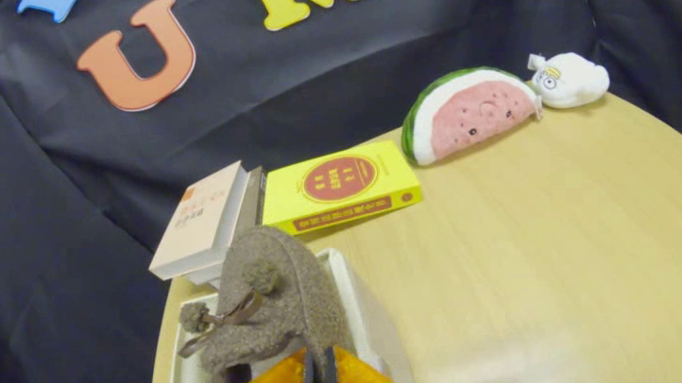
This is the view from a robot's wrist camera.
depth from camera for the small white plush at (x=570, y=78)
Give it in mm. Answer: Close to 424mm.
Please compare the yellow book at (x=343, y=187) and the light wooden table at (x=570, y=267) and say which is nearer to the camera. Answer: the light wooden table
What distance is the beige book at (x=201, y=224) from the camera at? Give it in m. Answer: It's 0.51m away.
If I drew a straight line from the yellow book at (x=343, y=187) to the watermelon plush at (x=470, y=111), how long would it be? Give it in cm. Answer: Estimated: 28cm.
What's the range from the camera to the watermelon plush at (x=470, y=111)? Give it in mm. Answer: Estimated at 473mm.
